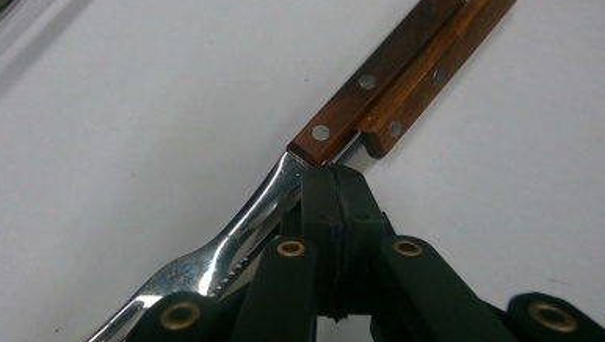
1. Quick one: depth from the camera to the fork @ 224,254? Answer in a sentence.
From where the picture was taken, the fork @ 224,254 is about 0.090 m away.
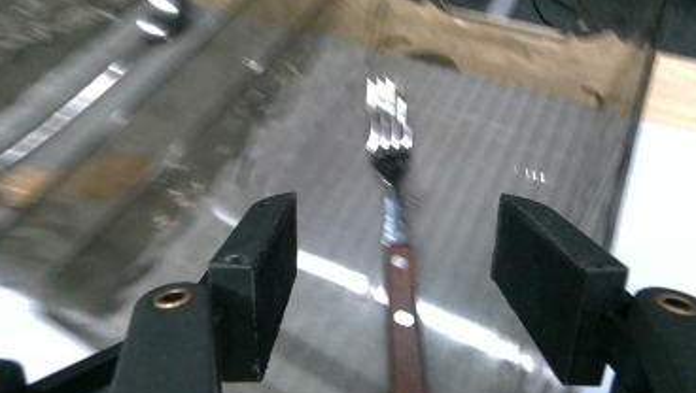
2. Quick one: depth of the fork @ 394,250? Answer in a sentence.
From where the picture was taken, the fork @ 394,250 is about 0.201 m away.
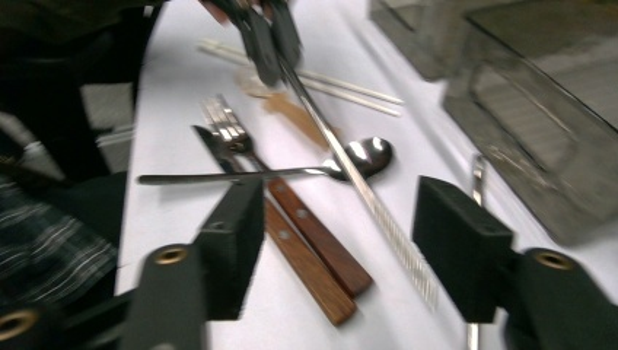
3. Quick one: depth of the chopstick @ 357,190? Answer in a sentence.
From where the picture was taken, the chopstick @ 357,190 is about 0.210 m away.
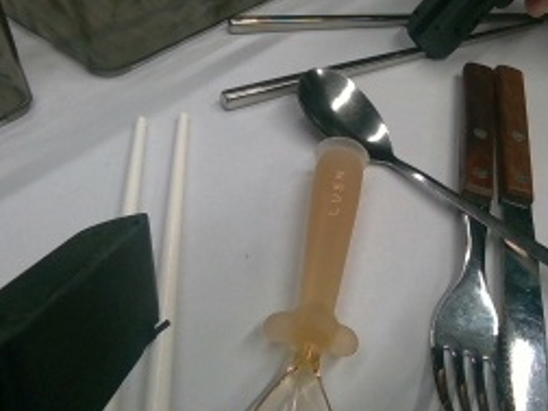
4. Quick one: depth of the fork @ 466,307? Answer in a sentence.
From where the picture was taken, the fork @ 466,307 is about 0.151 m away.
